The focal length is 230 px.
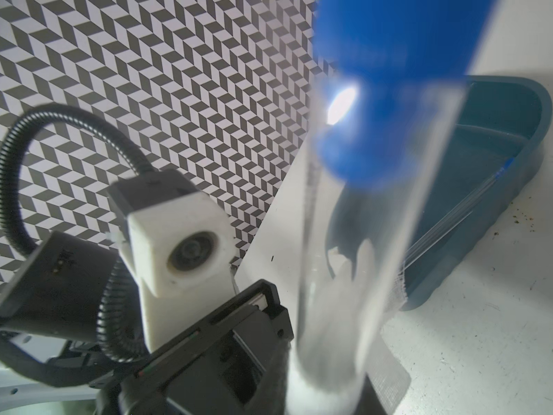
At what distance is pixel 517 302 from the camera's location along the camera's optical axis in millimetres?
176

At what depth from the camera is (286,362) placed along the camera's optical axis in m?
0.078

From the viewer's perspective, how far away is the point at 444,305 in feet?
0.709

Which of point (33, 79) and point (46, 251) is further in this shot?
point (33, 79)

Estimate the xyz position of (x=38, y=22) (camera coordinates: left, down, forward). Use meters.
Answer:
(0.381, -0.276, 0.422)

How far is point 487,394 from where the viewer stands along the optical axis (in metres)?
0.169

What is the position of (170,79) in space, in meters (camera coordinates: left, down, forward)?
(0.214, -0.245, 0.508)

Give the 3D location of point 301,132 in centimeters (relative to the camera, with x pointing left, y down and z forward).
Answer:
(-7.5, -19.5, 65.5)

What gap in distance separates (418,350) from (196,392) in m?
0.221

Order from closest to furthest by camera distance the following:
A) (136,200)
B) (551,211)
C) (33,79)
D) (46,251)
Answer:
(136,200)
(46,251)
(551,211)
(33,79)

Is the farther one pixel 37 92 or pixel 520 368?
pixel 37 92

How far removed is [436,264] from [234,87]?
0.531 metres

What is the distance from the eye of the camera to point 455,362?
193mm

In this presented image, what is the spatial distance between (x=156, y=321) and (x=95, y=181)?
51.6 centimetres

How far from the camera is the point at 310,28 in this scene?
582 millimetres

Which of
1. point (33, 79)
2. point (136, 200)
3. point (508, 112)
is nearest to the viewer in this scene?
point (136, 200)

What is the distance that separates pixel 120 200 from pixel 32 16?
0.537 meters

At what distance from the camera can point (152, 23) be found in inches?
18.61

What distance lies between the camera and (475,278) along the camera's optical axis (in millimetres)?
205

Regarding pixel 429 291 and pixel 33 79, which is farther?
pixel 33 79

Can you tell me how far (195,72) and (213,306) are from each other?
1.695 feet

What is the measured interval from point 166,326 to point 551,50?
0.434 metres

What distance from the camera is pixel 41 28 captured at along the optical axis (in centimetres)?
42.5
